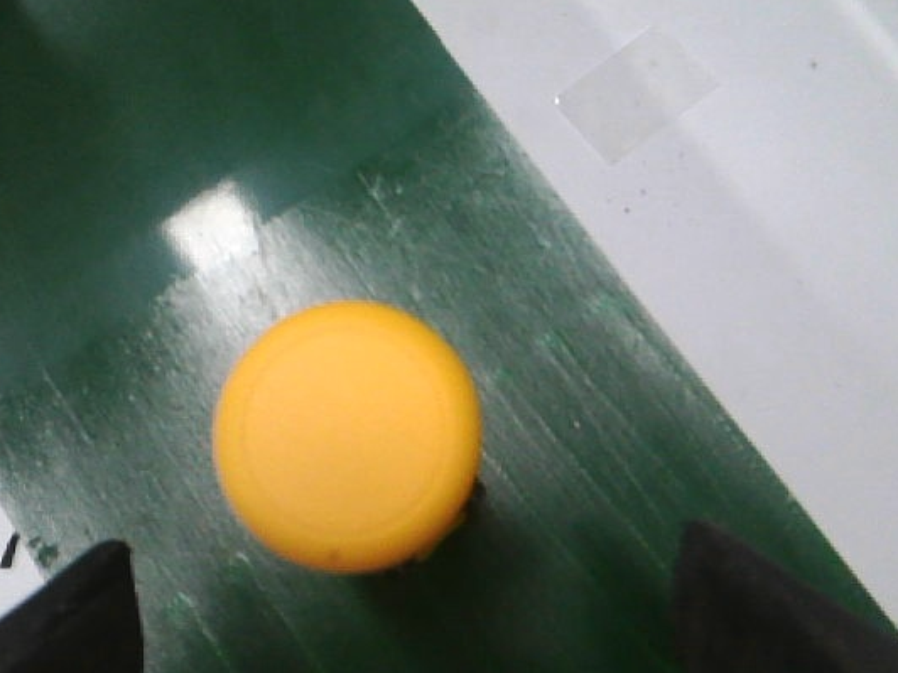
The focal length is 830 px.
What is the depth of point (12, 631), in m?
0.089
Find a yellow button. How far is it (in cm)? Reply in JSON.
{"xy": [346, 419], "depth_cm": 11.0}
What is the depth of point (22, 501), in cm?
18.8
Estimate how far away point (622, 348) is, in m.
0.192
